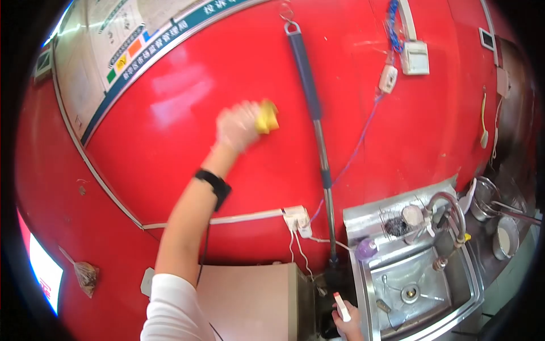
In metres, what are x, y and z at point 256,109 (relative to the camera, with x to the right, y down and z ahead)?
(-0.050, -0.120, 0.342)

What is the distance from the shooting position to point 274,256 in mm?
738

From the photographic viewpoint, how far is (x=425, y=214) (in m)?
0.43

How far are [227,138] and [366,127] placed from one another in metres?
0.34

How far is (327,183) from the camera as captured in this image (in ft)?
1.58

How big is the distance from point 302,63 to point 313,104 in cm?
9.1

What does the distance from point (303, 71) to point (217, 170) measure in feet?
0.89

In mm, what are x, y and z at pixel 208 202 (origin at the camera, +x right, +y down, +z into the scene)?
(-130, 61, 289)

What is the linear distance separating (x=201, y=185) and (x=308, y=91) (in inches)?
11.00

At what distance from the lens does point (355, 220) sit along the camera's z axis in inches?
25.73

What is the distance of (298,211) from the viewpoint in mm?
599

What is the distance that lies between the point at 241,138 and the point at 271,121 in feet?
0.24

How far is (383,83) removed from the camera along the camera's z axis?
0.32 metres

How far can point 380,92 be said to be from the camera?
0.35m

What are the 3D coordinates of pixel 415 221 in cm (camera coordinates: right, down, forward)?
(41.4, 16.4, 40.2)

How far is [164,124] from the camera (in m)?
0.89

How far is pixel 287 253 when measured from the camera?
72.4 cm
